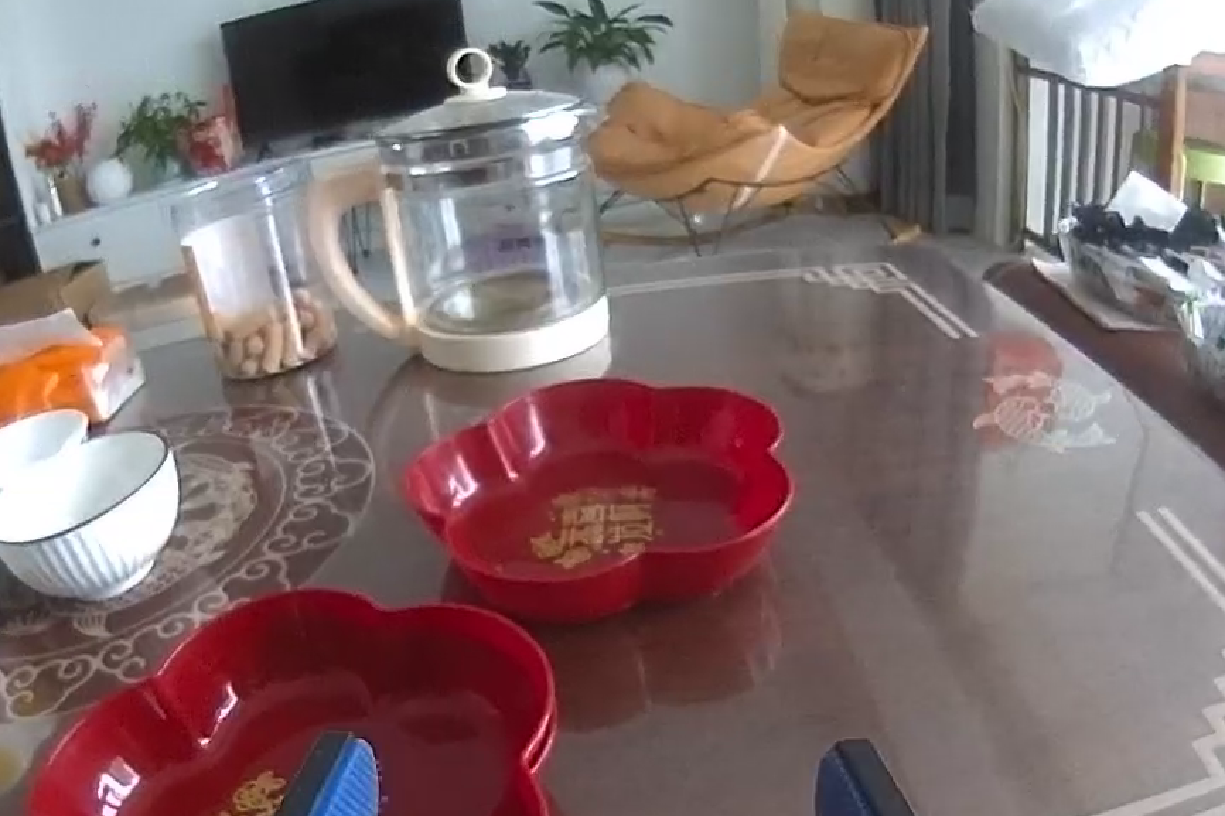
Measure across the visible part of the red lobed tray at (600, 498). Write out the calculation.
Physical size ≈ 16.4 cm
Edge pixels: (435, 532), (776, 457)
Size in pixels = sqrt((776 - 435)^2 + (532 - 457)^2) = 349 px
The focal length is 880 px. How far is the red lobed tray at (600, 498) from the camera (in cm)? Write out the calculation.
Depth = focal length * physical size / size in pixels = 880 * 16.4 / 349 = 41.4 cm
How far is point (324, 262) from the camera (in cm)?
59.6
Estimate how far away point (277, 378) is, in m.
0.65
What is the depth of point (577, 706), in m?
0.33
